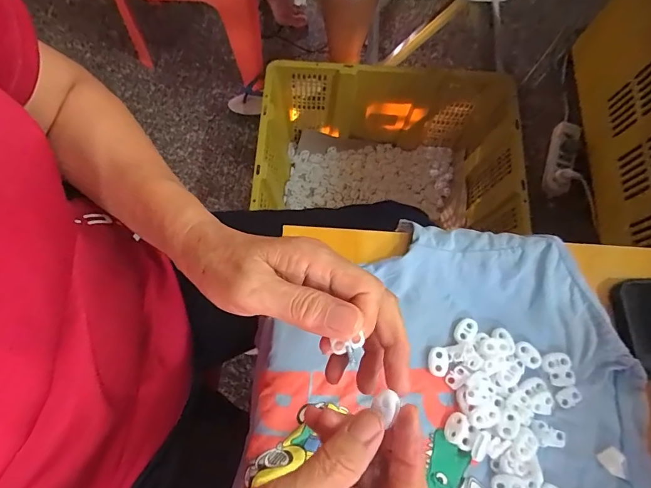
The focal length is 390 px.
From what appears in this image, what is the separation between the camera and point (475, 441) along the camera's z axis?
296 mm

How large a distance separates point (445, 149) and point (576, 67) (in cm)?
38.1

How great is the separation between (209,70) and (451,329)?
0.949 m

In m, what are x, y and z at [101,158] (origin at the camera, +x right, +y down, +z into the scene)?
(-0.169, -0.064, 0.288)

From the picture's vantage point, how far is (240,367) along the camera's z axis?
0.810 meters

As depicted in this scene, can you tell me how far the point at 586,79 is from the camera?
95.2 cm

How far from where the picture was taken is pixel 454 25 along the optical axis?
1043mm

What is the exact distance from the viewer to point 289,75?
76.4cm

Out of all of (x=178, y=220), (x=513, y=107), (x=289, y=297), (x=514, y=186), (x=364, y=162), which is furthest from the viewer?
(x=364, y=162)

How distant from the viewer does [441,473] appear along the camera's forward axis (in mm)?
295

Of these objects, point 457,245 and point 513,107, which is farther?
point 513,107

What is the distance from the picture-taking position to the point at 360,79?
0.774m

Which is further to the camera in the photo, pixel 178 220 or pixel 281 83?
pixel 281 83

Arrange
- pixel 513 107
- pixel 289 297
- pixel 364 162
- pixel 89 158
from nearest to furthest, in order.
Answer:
pixel 289 297 → pixel 89 158 → pixel 513 107 → pixel 364 162

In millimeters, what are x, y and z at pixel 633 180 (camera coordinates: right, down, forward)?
(623, -128, 820)

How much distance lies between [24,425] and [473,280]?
331 mm

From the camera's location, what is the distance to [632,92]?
824mm

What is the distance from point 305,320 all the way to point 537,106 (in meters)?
1.056

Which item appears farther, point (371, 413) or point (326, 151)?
point (326, 151)

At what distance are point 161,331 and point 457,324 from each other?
264 millimetres

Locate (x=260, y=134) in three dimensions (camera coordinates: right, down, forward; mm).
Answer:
(-114, -190, 681)

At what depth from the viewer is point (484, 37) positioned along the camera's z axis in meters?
1.037

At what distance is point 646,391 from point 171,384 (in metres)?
0.405
